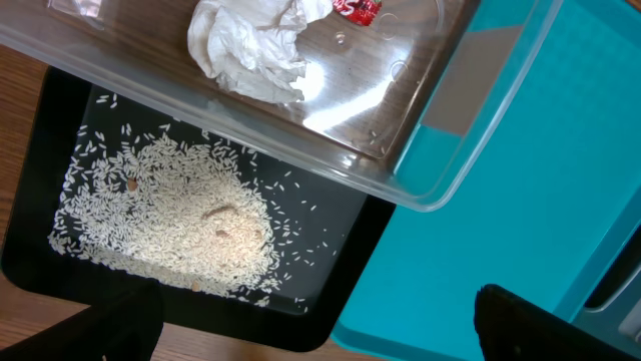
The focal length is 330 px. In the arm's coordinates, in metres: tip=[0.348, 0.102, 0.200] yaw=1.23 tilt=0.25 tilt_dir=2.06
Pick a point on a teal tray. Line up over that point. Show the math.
Teal tray: pixel (533, 227)
Going straight down, the gripper lands at: (281, 158)
Offset right in the image ≈ 0.278 m
Offset up in the image ≈ -0.085 m
Image right, in the arm's axes = (cos(yaw), sin(yaw)) = (cos(1.23), sin(1.23)) = (0.334, 0.942)
Image up, in the arm's axes = (-sin(yaw), cos(yaw)) = (-0.942, 0.334)
Move = offset right · image right + offset up · image up = 0.278 · (0.334, 0.942) + (-0.085) · (-0.942, 0.334) = (0.173, 0.233) m
Target = tip + move = (0.348, 0.102) + (0.173, 0.233) = (0.521, 0.335) m
Length of the move = √(0.173² + 0.233²) = 0.290 m
Lined up before moving (within 0.02 m)? 0.290 ≥ 0.02, so no
